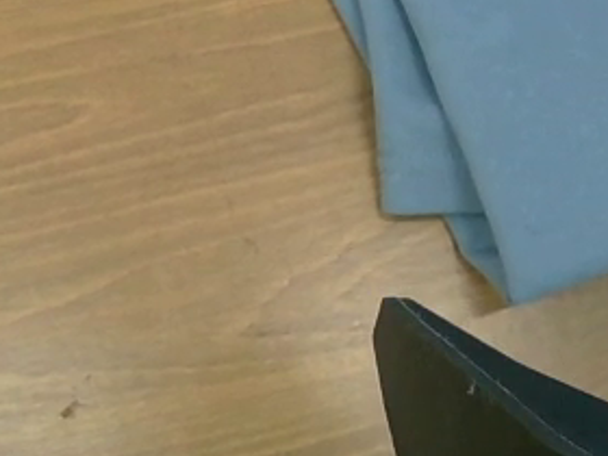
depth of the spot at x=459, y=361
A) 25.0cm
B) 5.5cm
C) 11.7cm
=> C
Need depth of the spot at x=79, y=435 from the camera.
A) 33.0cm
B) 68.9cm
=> A
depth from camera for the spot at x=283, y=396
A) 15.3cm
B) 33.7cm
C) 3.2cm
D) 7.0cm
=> B
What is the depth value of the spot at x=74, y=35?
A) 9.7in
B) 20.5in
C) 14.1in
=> C
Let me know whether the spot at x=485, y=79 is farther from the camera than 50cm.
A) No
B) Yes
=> A
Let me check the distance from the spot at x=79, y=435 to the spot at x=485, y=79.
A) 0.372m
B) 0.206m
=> B
